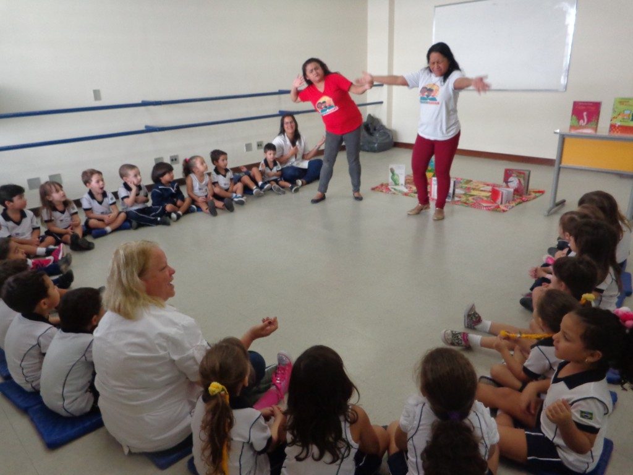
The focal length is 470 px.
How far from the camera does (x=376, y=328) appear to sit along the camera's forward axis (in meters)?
2.51

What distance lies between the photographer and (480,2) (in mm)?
6000

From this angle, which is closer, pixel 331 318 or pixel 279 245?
pixel 331 318

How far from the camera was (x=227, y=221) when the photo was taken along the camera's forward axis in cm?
443

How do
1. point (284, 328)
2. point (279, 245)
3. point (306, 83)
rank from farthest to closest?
point (306, 83)
point (279, 245)
point (284, 328)

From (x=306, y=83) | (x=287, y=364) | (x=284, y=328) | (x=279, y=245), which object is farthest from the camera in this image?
(x=306, y=83)

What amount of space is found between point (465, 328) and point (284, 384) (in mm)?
1029

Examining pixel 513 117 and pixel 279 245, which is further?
pixel 513 117

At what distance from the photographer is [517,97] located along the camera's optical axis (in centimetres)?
600

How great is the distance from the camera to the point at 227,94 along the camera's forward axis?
6027 mm

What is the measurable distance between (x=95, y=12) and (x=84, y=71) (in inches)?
23.8

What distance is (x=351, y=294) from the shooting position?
290cm

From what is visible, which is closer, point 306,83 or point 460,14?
point 306,83

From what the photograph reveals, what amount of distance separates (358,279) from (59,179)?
3612 millimetres

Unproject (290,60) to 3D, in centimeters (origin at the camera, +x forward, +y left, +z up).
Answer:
(661, 36, 251)

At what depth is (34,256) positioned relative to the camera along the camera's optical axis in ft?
11.6

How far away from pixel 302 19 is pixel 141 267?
594cm

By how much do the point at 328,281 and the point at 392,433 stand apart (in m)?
1.51

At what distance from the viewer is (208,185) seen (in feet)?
15.8

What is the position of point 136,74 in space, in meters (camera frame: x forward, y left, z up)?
(5.23, 2.02, 1.83)

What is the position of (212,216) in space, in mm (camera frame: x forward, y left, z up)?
(4605, 1028, 204)

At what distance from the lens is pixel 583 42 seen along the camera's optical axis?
17.4ft

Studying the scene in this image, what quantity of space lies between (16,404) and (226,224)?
253 centimetres
